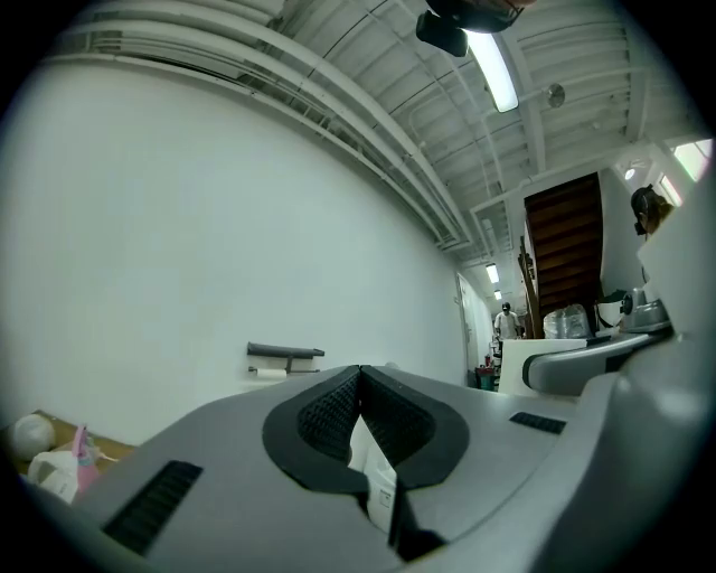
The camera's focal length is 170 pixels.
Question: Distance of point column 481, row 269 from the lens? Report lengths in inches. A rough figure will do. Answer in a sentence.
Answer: Point column 481, row 269 appears at a camera distance of 123 inches.

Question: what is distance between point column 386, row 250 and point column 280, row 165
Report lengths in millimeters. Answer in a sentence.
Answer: Taking depth into account, point column 386, row 250 and point column 280, row 165 are 946 millimeters apart.

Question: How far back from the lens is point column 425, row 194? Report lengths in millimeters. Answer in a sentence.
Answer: The camera sees point column 425, row 194 at a depth of 1485 millimeters.

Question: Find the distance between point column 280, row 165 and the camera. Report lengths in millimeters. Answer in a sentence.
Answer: The depth of point column 280, row 165 is 805 millimeters.

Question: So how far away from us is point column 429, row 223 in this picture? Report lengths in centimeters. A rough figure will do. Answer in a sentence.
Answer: Along the camera's viewing axis, point column 429, row 223 is 184 centimeters out.

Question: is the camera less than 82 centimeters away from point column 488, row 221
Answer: No

